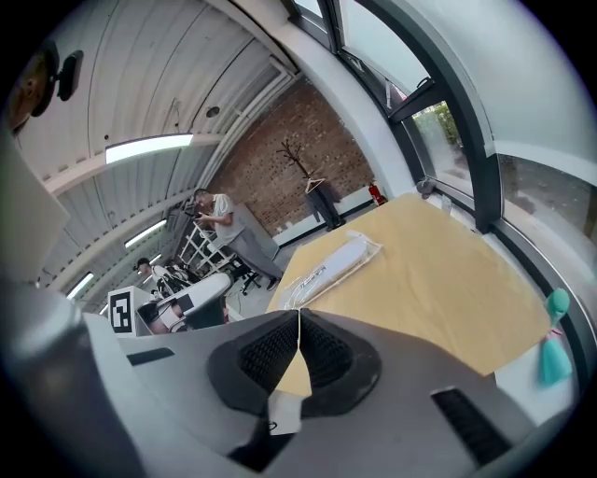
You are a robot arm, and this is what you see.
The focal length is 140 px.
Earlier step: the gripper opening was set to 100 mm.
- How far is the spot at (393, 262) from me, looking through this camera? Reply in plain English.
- The depth of the spot at (393, 262) is 0.30 m.
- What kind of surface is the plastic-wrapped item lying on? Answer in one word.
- Table
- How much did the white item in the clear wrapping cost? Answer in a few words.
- Can't tell from the photo.
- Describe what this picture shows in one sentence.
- A gripper's dark fingers point toward a light wooden table with a white plastic-wrapped item on it, in a room with large windows, a brick wall and people in the background.
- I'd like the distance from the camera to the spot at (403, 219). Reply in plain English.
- Relative to the camera, the spot at (403, 219) sits at a depth of 0.39 m.
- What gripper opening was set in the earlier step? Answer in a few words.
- 100 mm
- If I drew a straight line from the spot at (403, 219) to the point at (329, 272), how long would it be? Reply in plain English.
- A straight line from the spot at (403, 219) to the point at (329, 272) would be 0.29 m long.
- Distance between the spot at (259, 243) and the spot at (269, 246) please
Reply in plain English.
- A string stretched from the spot at (259, 243) to the spot at (269, 246) would measure 0.29 m.
